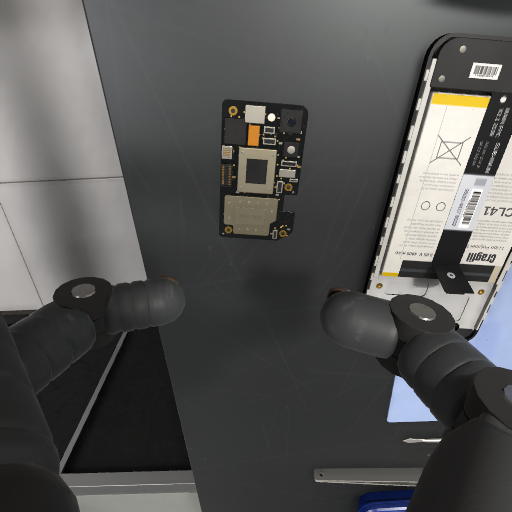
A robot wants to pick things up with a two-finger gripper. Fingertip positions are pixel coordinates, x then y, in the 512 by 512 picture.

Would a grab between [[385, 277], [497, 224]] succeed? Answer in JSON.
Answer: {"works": false, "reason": "slips"}

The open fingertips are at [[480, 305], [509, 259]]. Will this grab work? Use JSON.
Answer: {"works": false, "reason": "misses"}

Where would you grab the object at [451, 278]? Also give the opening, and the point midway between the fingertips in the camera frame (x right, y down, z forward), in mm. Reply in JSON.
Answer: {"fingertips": [[435, 298], [458, 251]], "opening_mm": 30, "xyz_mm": [101, 11, 188]}

